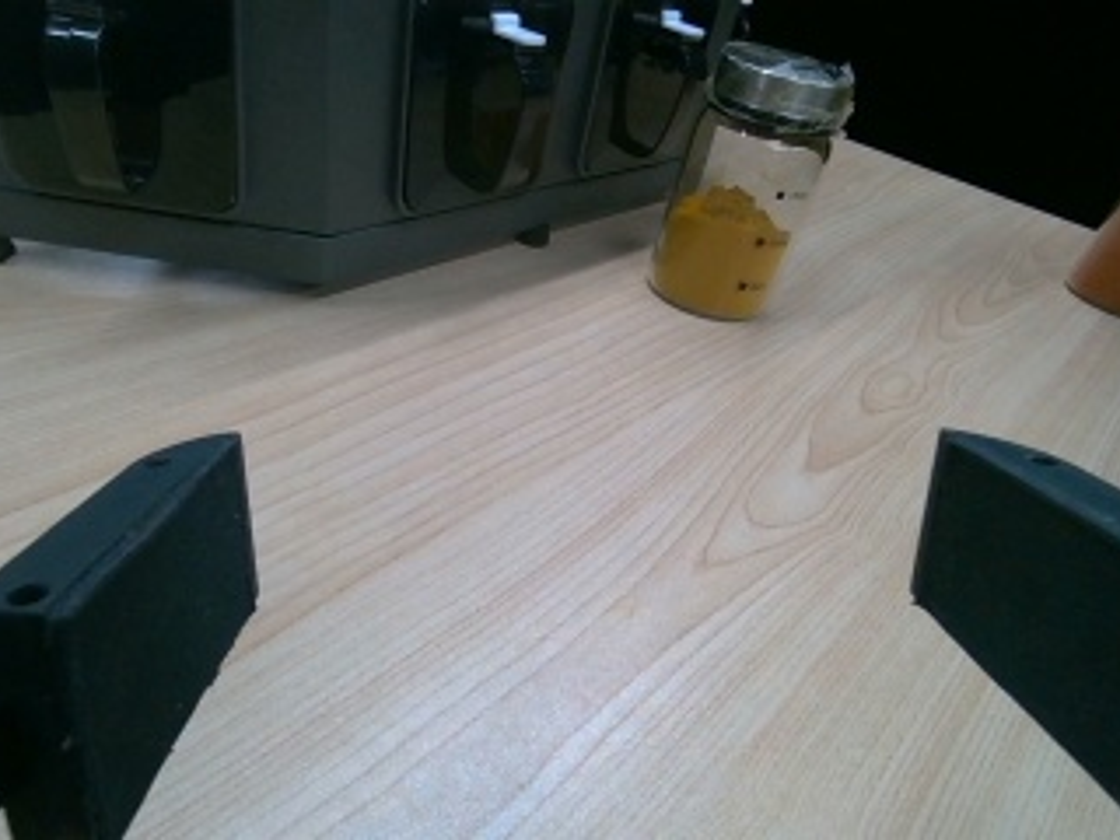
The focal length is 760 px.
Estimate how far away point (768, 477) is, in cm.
23.0
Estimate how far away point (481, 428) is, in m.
0.23
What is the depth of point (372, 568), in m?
0.18
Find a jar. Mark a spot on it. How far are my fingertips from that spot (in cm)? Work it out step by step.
Where the fingertips would meet: at (565, 471), depth: about 11.4 cm
Jar: at (775, 113), depth: about 25.8 cm
Ahead = object depth - fingertip depth = 25.8 - 11.4 = 14.4 cm
Right of the fingertips: about 8.4 cm
Down from the fingertips: about -11.2 cm
Distance = sqrt(ahead^2 + right^2 + down^2) = sqrt(14.4^2 + 8.4^2 + (-11.2)^2) = 20.1 cm
